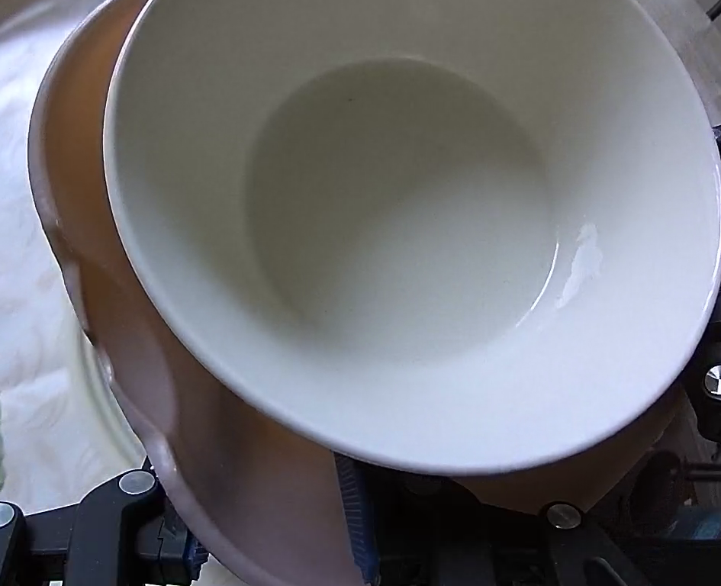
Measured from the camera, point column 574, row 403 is 7.2 centimetres away.
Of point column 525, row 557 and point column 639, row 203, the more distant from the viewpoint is point column 639, row 203.
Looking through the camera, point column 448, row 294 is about 11.3 centimetres away.
